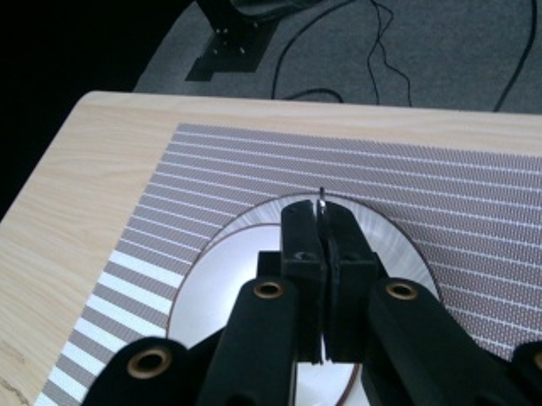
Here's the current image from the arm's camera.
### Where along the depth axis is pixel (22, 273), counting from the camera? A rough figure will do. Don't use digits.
forty-one centimetres

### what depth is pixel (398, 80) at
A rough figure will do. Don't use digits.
one hundred eighteen centimetres

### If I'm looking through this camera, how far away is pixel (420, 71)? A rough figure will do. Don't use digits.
one hundred sixteen centimetres

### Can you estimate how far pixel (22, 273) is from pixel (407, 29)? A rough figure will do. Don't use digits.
one hundred thirty-two centimetres

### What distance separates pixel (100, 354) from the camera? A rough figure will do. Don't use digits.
thirty-two centimetres

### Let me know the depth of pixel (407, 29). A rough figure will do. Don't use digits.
one hundred twenty-six centimetres

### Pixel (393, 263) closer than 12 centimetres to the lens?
no

